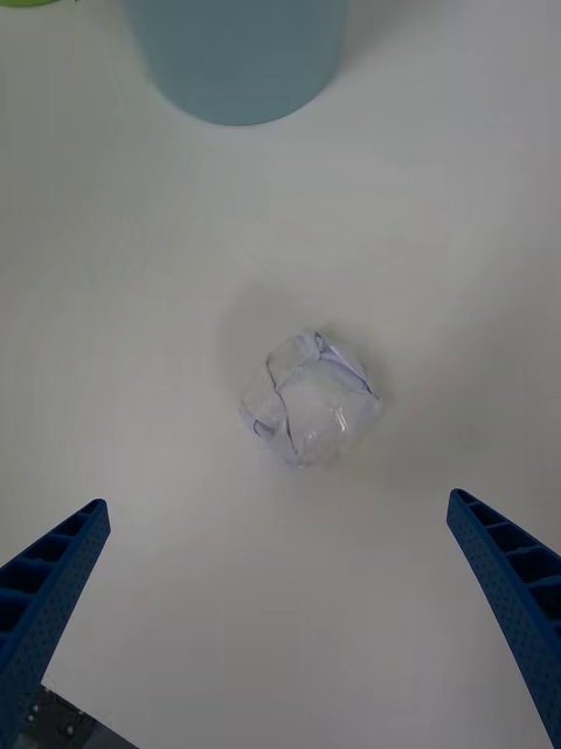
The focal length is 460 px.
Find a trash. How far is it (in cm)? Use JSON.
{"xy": [310, 396], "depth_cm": 24.0}
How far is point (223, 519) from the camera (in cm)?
29.5
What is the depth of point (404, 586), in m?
0.29
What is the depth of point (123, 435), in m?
0.30
